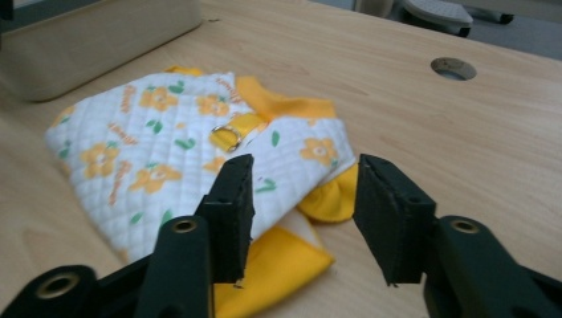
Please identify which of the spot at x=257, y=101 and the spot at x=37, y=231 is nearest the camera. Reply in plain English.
Should be the spot at x=37, y=231.

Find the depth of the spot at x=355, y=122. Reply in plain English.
Its depth is about 27.0 cm.

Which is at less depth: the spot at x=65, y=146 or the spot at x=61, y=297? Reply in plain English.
It's the spot at x=61, y=297.

